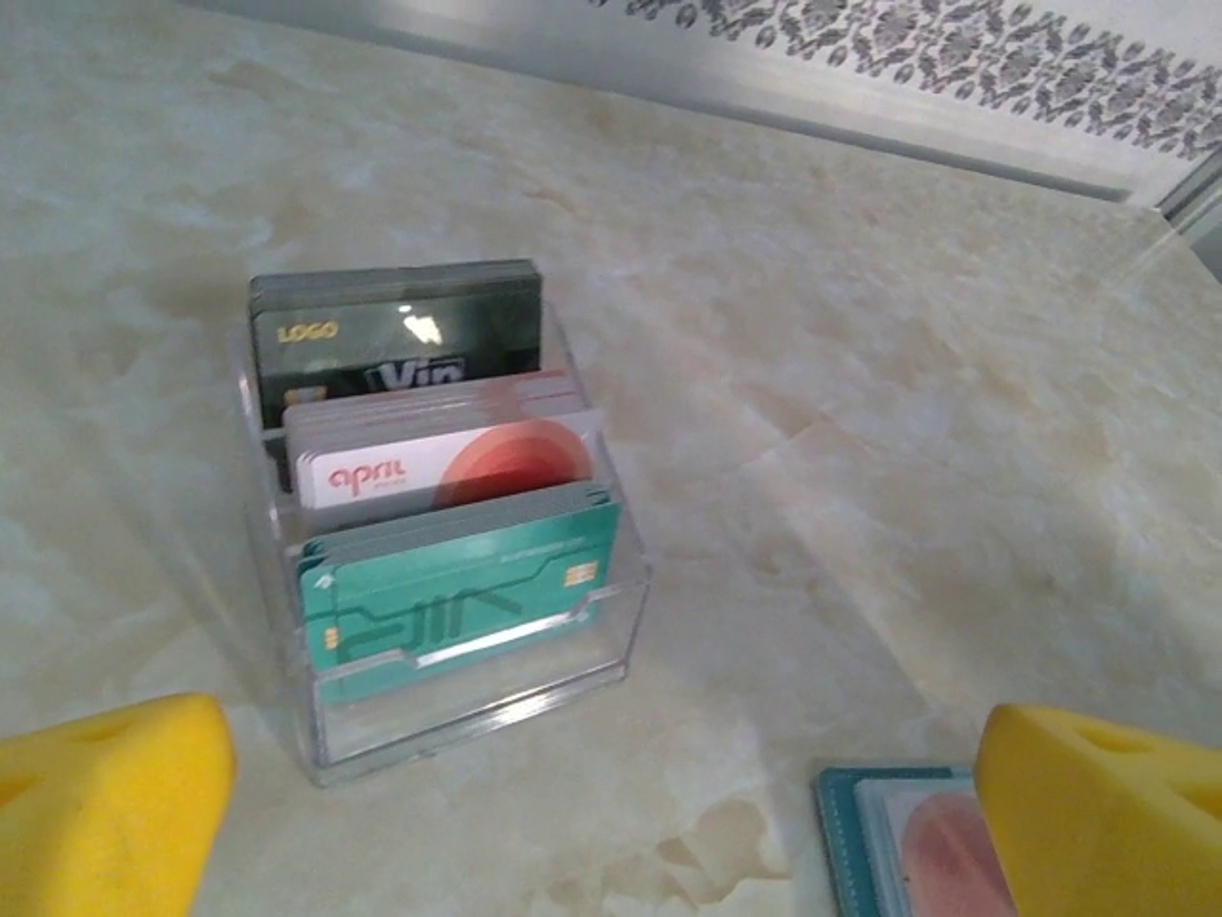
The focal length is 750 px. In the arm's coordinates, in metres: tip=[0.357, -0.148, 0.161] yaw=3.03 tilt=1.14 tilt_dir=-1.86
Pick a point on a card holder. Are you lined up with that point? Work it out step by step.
Card holder: pixel (422, 696)
Where the gripper would land if lowered straight down: (416, 894)
Gap right in the image ≈ -0.006 m
Gap up in the image ≈ 0.054 m
Image right, in the arm's axes = (cos(yaw), sin(yaw)) = (cos(3.03), sin(3.03)) = (-0.994, 0.111)
Image up, in the arm's axes = (-sin(yaw), cos(yaw)) = (-0.111, -0.994)
Move = gap right * image right + gap up * image up = -0.006 * (-0.994, 0.111) + 0.054 * (-0.111, -0.994) = (0.000, -0.054) m
Target = tip + move = (0.357, -0.148) + (0.000, -0.054) = (0.357, -0.202) m
Length of the move = sqrt(0.000^2 + (-0.054)^2) = 0.054 m
Lined up (within 0.02 m)? 0.054 >= 0.02, so no
